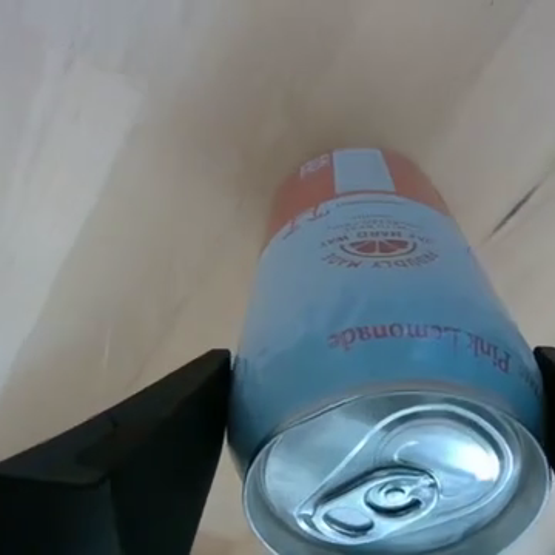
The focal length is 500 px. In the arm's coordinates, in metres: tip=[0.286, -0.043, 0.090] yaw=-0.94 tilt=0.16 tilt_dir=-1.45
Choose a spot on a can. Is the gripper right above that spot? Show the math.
Can: pixel (387, 415)
Spot straight below the gripper: (371, 369)
Offset right in the image ≈ -0.004 m
Offset up in the image ≈ 0.009 m, after correcting for the viewing angle (in raw pixels, the point is below the landing spot)
Image right, in the arm's axes = (cos(yaw), sin(yaw)) = (cos(-0.94), sin(-0.94)) = (0.590, -0.808)
Image up, in the arm's axes = (-sin(yaw), cos(yaw)) = (0.808, 0.590)
Move = offset right · image right + offset up · image up = -0.004 · (0.590, -0.808) + 0.009 · (0.808, 0.590) = (0.005, 0.009) m
New position = tip + move = (0.286, -0.043) + (0.005, 0.009) = (0.291, -0.034) m
Distance to move = √(0.005² + 0.009²) = 0.010 m
Lined up (within 0.02 m)? 0.010 < 0.02, so yes
